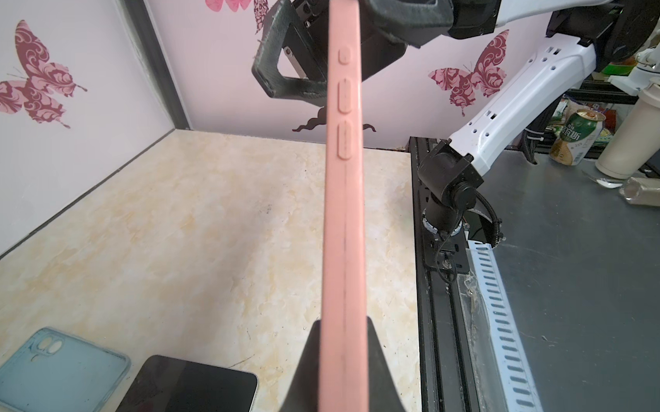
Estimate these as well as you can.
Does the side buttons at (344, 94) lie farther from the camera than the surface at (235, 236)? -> no
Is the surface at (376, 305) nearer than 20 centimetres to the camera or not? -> no
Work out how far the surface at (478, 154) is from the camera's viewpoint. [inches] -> 13.9
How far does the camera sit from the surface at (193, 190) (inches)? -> 23.1
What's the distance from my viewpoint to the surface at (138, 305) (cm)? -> 40.4
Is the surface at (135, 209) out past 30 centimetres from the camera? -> yes
